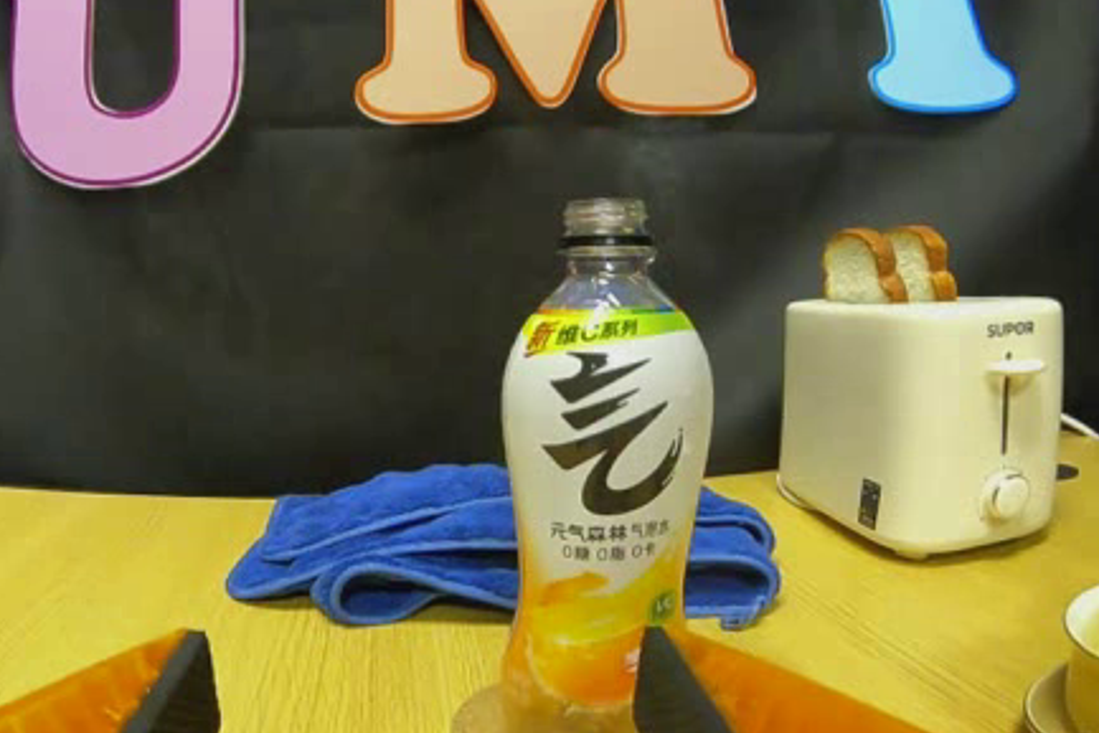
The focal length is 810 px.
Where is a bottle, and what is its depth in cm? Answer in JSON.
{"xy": [605, 379], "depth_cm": 21.6}
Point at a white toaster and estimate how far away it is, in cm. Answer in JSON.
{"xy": [922, 384], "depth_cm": 40.7}
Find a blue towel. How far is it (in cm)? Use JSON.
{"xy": [392, 544], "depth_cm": 39.6}
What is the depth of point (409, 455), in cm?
73.8
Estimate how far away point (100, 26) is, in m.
0.76
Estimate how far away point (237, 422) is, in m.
0.74
